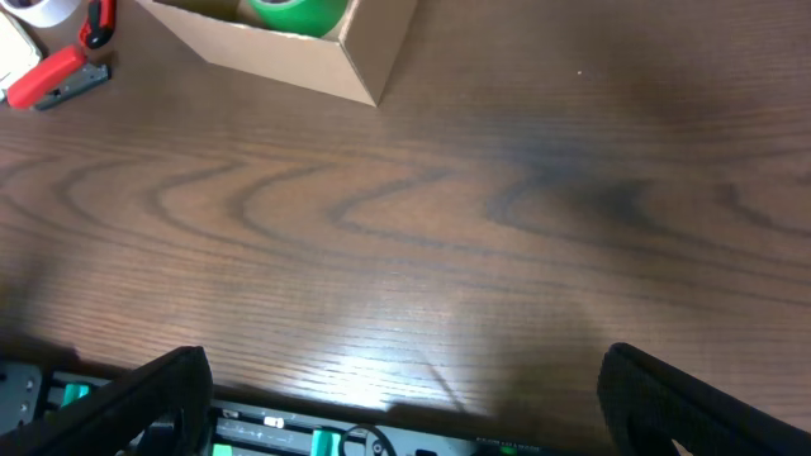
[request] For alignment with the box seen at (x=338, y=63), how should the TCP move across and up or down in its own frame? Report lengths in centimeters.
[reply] 4.9 to the left and 5.4 up
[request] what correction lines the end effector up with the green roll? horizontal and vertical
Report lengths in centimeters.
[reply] 10.7 to the left and 8.7 up
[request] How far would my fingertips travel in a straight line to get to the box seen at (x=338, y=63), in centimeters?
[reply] 26.7
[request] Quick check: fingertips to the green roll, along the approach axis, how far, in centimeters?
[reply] 33.0
